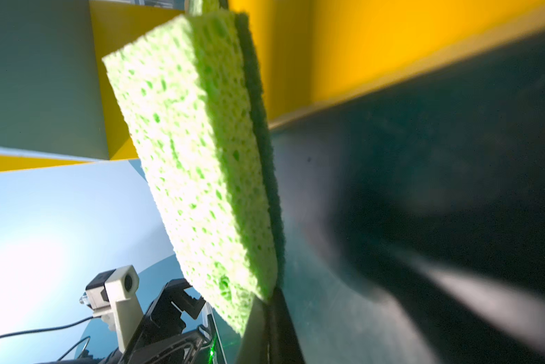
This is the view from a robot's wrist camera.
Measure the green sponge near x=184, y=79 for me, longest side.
Somewhere around 8.6 cm.
